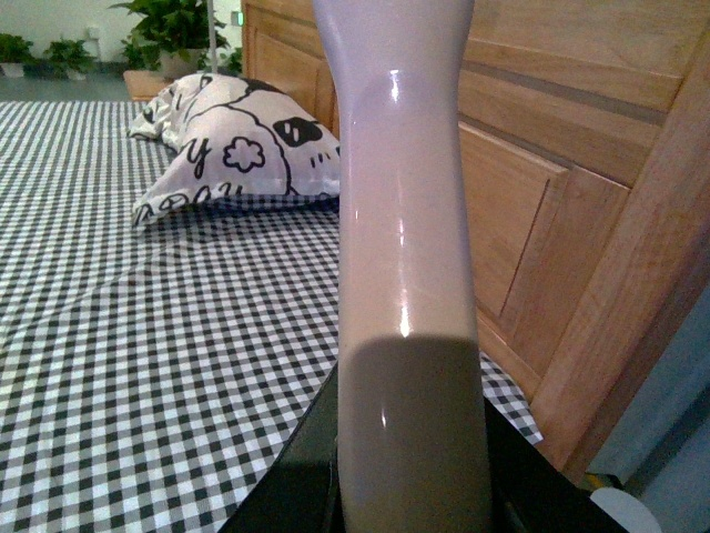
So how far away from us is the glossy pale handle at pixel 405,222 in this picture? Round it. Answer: 8 centimeters
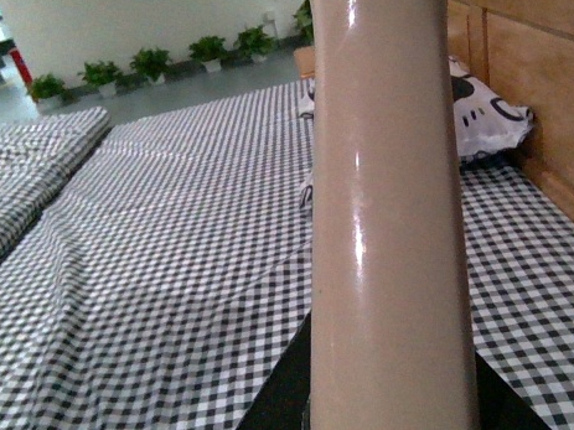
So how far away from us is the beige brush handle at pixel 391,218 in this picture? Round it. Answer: 7 centimeters
